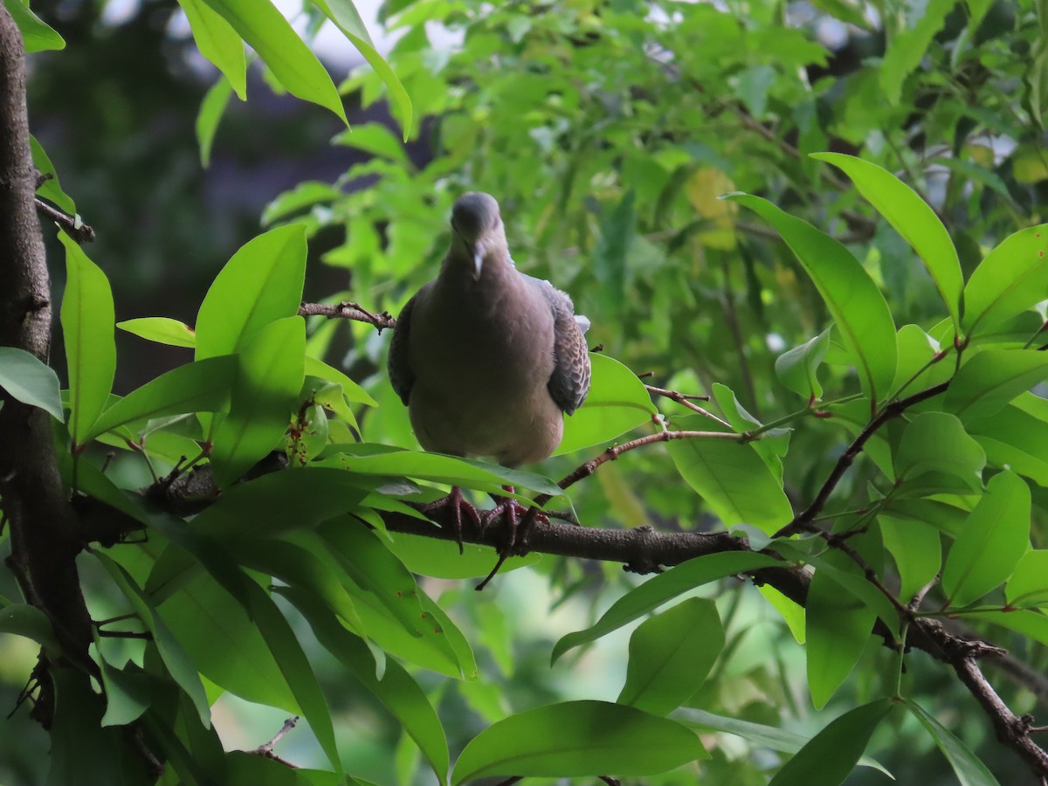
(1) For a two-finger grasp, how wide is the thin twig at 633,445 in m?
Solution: 0.005 metres.
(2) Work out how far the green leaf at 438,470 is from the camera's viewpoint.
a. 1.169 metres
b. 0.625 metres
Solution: b
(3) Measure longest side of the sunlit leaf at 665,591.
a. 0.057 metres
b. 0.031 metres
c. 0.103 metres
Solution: c
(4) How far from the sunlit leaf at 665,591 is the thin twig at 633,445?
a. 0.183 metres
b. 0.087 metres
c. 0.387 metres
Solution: b
